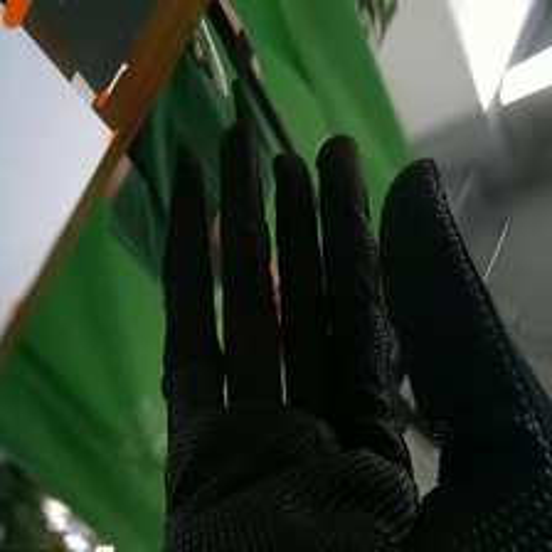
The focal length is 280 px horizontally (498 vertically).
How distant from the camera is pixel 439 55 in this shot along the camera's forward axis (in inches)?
121.45

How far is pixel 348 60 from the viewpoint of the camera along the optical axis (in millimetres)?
1440

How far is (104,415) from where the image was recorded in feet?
4.038

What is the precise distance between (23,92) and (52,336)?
129.8 cm

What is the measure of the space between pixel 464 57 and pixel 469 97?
26.6cm

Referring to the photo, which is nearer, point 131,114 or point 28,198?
point 28,198

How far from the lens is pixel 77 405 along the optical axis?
1.229m

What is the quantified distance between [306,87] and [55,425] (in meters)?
1.454

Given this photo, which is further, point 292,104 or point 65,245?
point 292,104

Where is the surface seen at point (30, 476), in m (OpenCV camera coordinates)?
(-1.049, 0.483, 1.170)

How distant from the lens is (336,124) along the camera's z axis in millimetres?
1488

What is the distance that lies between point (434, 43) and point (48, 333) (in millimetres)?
3662

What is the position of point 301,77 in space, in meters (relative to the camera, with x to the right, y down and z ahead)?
(0.118, -0.563, 1.414)

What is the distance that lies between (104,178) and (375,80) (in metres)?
1.413

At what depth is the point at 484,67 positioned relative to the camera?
2.887 meters

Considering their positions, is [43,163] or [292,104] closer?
[43,163]

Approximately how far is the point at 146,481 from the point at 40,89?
131.6cm

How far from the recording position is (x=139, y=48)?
287mm

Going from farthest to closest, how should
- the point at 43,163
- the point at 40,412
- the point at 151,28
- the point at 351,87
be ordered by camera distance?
the point at 351,87 > the point at 40,412 > the point at 151,28 > the point at 43,163

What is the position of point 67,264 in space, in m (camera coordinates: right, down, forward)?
(-0.898, -0.022, 1.175)

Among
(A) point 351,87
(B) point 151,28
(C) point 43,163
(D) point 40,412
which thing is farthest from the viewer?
(A) point 351,87

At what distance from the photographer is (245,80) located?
455 millimetres

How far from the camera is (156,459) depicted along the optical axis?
4.191 ft
